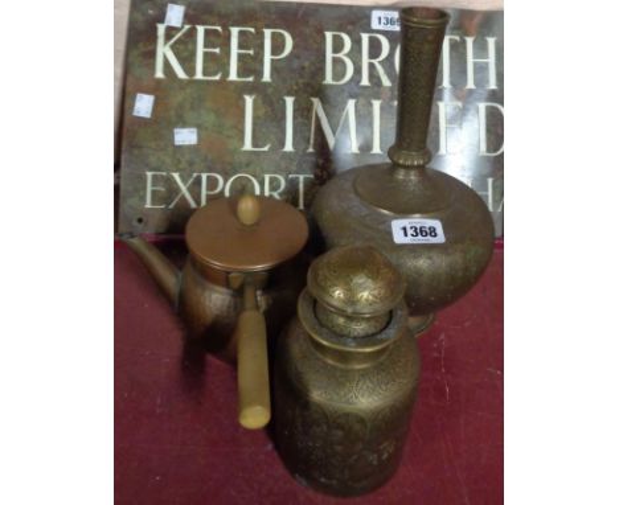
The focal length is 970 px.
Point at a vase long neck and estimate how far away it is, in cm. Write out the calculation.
Position in the image: (417, 83)
Edge pixels: (408, 167), (425, 8)
Size in pixels = √((425 - 408)² + (167 - 8)²) = 160 px
Actual size ≈ 11.6 cm
Depth = focal length · actual size / size in pixels = 970 · 11.6 / 160 = 70.3 cm
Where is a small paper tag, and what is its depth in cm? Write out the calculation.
Position in the image: (417, 232)
Edge pixels: (392, 230), (442, 232)
Size in pixels = √((442 - 392)² + (232 - 230)²) = 50 px
Actual size ≈ 3.7 cm
Depth = focal length · actual size / size in pixels = 970 · 3.7 / 50 = 71.8 cm
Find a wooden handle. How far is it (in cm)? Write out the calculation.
Position in the image: (253, 368)
Edge pixels: (246, 286), (254, 428)
Size in pixels = √((254 - 246)² + (428 - 286)²) = 142 px
Actual size ≈ 8.9 cm
Depth = focal length · actual size / size in pixels = 970 · 8.9 / 142 = 60.8 cm
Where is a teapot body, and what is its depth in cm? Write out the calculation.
Position in the image: (228, 304)
Edge pixels: (180, 316), (300, 290)
Size in pixels = √((300 - 180)² + (316 - 290)²) = 123 px
Actual size ≈ 9.0 cm
Depth = focal length · actual size / size in pixels = 970 · 9.0 / 123 = 71.0 cm
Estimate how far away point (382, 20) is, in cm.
90.3
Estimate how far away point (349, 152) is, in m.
0.913
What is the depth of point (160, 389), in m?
0.771
